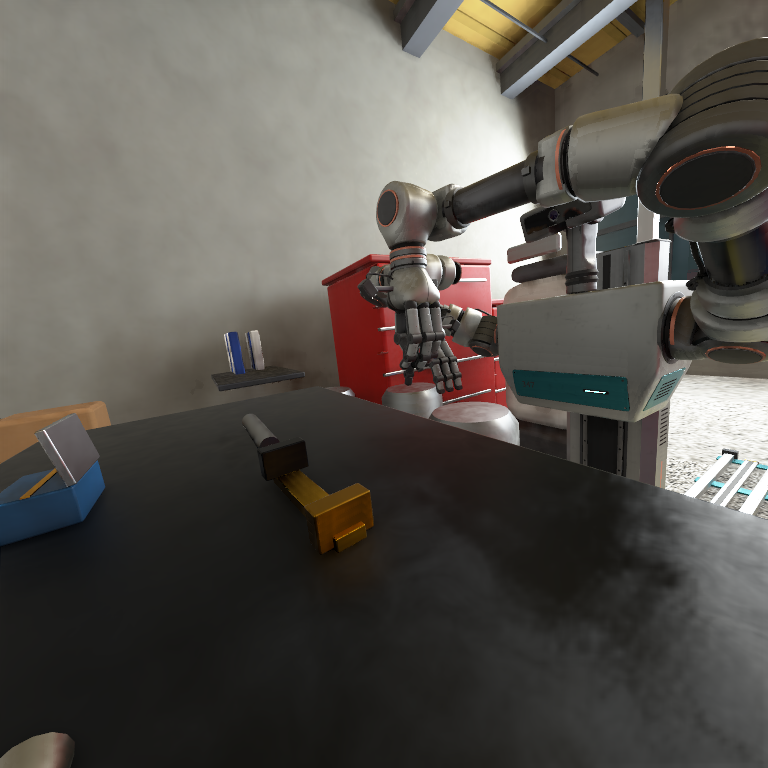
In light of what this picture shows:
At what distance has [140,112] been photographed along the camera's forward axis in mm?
2518

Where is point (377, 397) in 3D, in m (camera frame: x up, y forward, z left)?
(-0.118, 2.689, 0.057)

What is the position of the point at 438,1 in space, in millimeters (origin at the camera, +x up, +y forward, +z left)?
(3948, 3167, -562)

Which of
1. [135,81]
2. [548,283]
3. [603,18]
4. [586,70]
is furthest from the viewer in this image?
[586,70]

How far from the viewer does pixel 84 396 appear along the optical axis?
2.504 m

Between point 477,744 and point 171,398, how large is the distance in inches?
130.30

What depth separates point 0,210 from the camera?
218.1cm

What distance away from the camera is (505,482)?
1.499 feet

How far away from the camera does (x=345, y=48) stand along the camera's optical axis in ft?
10.931

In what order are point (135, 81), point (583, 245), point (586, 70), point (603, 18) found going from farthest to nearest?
1. point (586, 70)
2. point (603, 18)
3. point (135, 81)
4. point (583, 245)

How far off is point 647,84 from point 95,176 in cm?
593.6

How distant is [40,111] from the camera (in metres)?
2.235

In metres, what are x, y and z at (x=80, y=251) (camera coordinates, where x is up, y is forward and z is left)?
(1.041, 2.412, 2.385)

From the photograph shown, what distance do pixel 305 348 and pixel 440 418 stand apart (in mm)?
2358

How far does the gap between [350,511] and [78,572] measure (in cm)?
32.7

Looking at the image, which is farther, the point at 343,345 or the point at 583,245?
the point at 343,345

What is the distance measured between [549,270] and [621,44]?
5113 mm

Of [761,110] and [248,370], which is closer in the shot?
[761,110]

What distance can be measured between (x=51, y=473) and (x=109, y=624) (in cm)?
39.0

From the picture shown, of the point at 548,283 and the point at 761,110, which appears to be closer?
the point at 761,110

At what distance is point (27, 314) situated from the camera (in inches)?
90.41

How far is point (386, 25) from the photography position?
3.550 meters

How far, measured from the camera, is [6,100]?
214.8 cm
